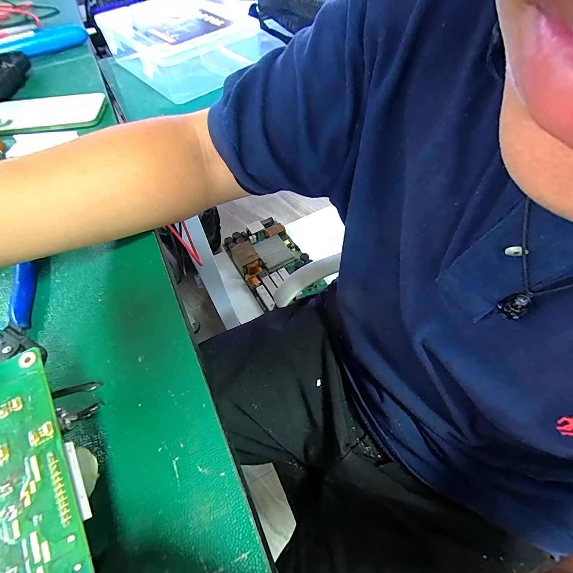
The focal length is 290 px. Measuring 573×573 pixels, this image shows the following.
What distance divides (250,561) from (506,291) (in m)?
0.216

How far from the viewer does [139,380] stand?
0.662 feet

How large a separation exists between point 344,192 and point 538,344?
188mm

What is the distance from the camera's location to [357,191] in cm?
24.9

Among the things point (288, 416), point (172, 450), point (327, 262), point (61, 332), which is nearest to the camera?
point (172, 450)

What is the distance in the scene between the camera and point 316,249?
3.477 ft

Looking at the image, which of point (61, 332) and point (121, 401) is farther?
point (61, 332)

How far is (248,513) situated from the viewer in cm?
16.1

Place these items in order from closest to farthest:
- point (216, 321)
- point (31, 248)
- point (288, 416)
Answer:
point (31, 248) → point (288, 416) → point (216, 321)

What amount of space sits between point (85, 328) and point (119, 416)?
80 mm

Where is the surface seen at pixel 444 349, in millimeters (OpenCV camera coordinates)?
(138, 55, 253)

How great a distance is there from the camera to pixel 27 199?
191 mm

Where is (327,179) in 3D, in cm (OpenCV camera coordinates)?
(3.8, -9.9, 26.7)

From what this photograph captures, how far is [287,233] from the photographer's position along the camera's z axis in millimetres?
1021

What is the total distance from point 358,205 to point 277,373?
244 millimetres

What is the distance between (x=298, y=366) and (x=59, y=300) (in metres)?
0.273

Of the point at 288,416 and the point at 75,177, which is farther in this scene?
the point at 288,416

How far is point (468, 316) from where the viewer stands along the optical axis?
0.222 m

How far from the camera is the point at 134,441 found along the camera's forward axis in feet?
0.593

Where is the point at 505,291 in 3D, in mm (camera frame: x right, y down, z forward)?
(142, 3, 188)

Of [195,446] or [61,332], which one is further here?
[61,332]

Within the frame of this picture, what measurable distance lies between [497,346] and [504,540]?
229 mm

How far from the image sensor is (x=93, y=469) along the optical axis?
0.484 feet
